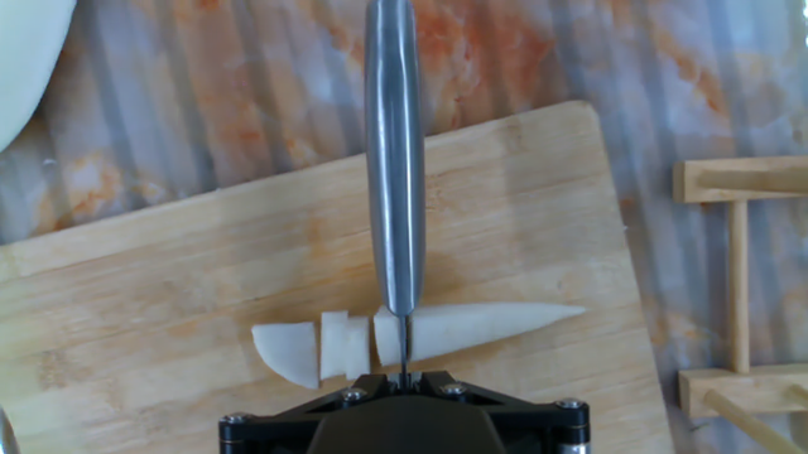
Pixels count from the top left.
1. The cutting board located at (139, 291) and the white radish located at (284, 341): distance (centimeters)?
Best guess: 8.0 cm.
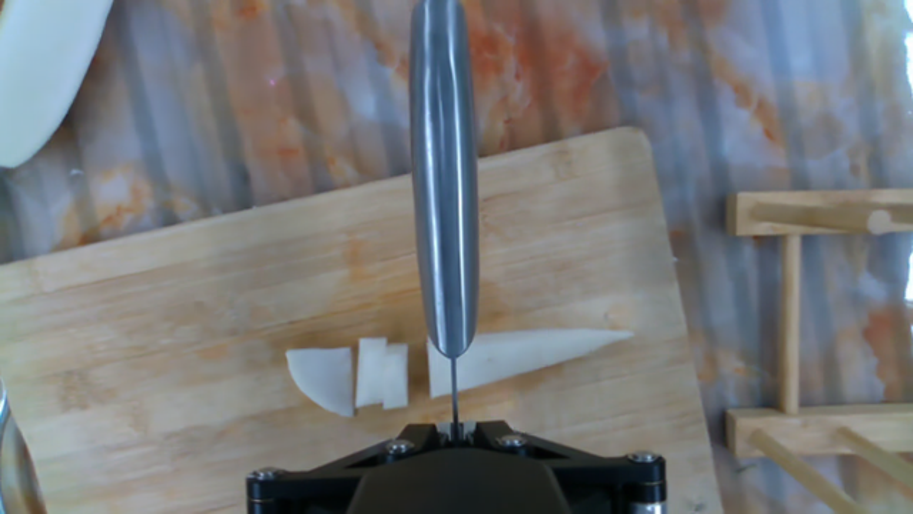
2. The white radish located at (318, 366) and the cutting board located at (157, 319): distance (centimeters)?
Best guess: 8.4 cm.
